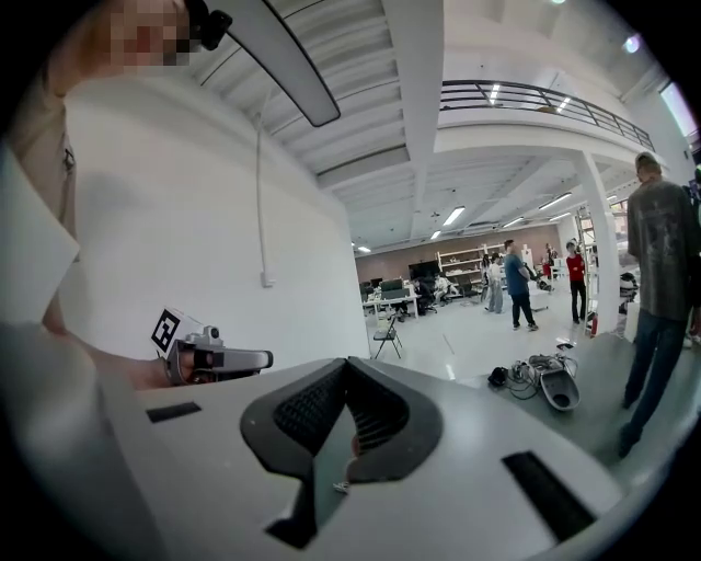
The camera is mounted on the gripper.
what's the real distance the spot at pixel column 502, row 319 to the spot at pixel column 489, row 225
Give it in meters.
3.347 m
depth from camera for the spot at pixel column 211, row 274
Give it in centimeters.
65.1 cm
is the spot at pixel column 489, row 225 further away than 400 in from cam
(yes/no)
no
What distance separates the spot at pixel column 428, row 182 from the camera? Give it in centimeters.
241.6 cm
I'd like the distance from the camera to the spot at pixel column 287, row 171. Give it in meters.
1.337 m
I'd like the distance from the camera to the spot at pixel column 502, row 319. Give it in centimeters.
306.7 cm
